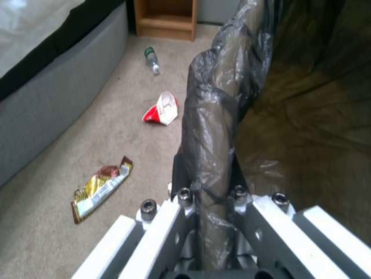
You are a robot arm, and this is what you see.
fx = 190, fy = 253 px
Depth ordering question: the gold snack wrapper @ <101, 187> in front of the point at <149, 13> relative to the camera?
yes
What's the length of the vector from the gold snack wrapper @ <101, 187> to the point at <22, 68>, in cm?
around 31.3 centimeters
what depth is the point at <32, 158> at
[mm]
around 585 millimeters
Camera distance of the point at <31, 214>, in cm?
around 49.6 centimeters
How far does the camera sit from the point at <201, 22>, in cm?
around 141.5 centimeters
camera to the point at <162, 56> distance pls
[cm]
around 107.4 centimeters
